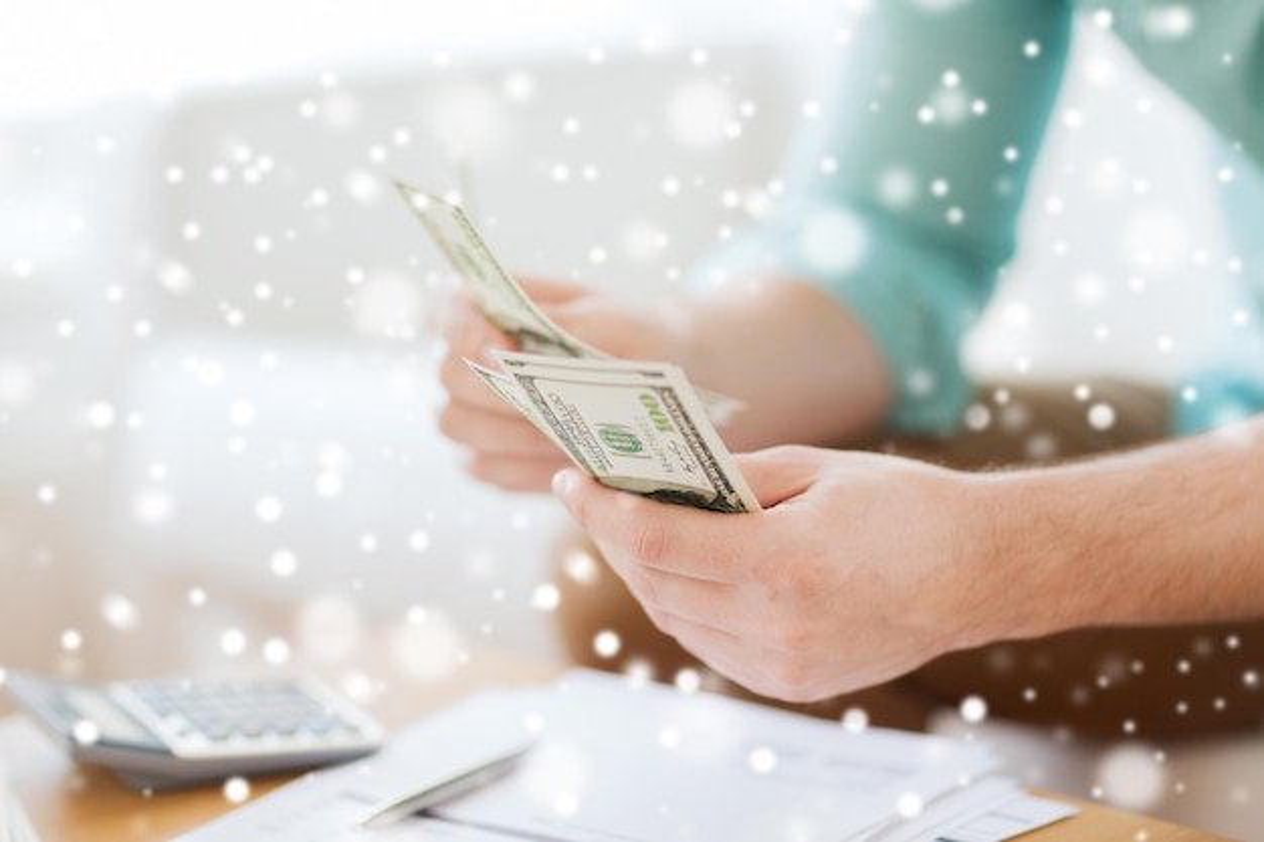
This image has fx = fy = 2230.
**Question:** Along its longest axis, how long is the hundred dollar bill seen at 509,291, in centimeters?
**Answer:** 15.8

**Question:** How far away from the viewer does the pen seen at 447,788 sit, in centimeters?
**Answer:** 80.5

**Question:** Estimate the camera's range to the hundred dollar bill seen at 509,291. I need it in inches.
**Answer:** 33.6

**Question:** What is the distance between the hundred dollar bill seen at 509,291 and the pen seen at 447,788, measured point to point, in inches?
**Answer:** 7.5

